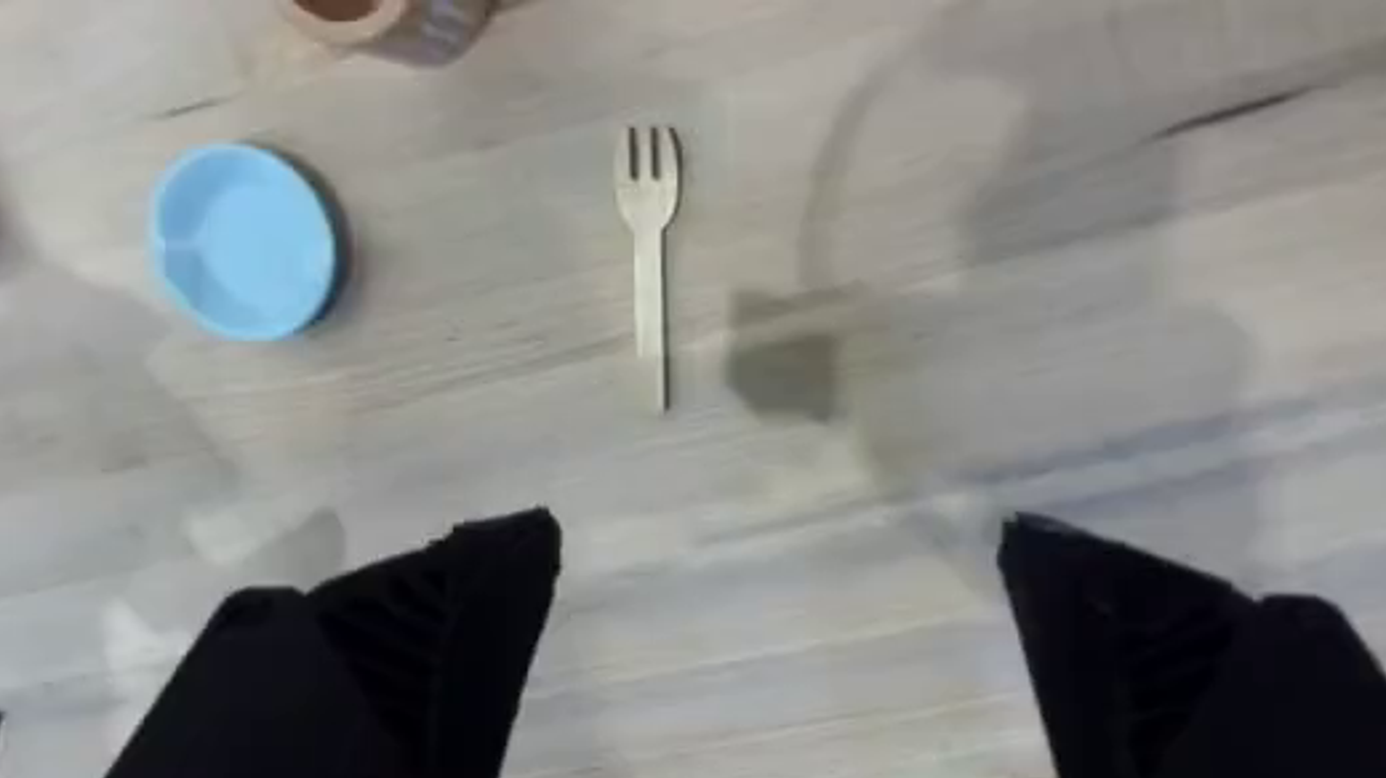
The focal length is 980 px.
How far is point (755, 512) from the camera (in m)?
0.42
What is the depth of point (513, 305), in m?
0.40
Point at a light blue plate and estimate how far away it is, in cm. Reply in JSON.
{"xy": [243, 243], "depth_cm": 40.5}
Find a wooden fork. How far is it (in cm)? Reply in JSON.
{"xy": [649, 254], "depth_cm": 38.8}
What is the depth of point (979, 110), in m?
0.36
